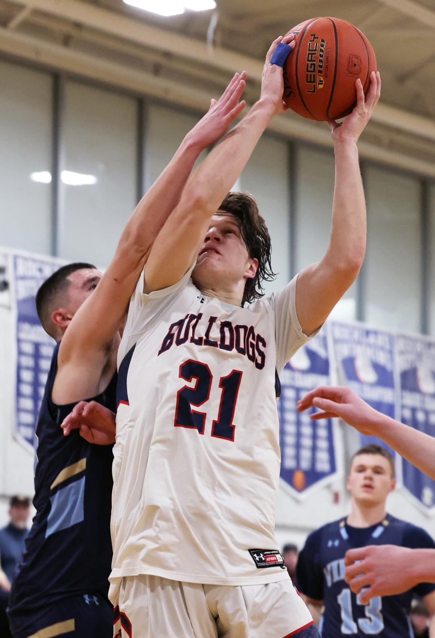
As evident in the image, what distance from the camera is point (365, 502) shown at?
1156 centimetres

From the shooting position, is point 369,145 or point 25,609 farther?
point 369,145

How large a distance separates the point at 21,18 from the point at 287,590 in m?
16.0

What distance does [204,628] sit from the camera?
5109 millimetres

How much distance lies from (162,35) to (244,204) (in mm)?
14987

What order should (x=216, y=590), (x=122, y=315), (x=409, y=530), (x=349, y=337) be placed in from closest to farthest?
(x=216, y=590) → (x=122, y=315) → (x=409, y=530) → (x=349, y=337)

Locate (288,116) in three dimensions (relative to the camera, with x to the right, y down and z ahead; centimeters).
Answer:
(108, -309, 2478)

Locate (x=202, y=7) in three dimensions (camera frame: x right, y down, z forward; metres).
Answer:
(-0.18, -3.72, 19.42)

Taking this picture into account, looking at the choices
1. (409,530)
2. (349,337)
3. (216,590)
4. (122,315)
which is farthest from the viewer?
(349,337)

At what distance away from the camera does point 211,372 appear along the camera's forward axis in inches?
220

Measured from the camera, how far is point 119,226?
2170cm

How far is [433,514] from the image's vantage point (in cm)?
2500

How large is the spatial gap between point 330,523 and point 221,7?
37.8 feet

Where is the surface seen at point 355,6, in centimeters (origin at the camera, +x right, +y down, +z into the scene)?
(182, -413, 2143)

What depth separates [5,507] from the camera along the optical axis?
17.9 m

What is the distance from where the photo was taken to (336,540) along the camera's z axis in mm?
11515

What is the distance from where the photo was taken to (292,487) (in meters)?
22.4

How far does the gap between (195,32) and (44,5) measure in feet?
11.5

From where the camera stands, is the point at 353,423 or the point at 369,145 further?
the point at 369,145

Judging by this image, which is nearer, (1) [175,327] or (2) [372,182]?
(1) [175,327]

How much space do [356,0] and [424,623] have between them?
8.66m

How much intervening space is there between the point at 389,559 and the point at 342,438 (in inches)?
729

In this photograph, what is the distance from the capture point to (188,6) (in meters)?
19.6
